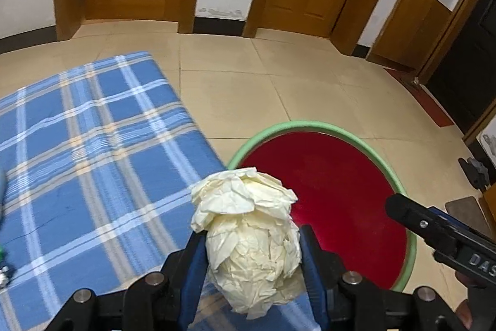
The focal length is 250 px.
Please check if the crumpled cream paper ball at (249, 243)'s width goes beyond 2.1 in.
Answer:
no
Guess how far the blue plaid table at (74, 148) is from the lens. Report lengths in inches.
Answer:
7.8
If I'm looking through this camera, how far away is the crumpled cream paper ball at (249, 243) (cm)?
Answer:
10.0
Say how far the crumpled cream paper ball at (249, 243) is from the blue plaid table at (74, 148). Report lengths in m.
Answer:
0.206
